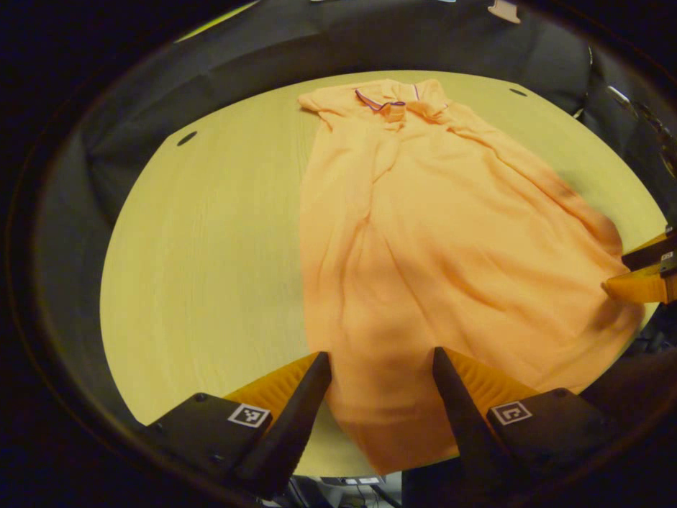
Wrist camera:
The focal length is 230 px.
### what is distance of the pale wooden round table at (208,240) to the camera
21.8 cm

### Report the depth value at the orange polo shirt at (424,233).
17.2 cm

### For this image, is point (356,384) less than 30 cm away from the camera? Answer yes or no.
Yes

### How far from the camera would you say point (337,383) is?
13.4 cm

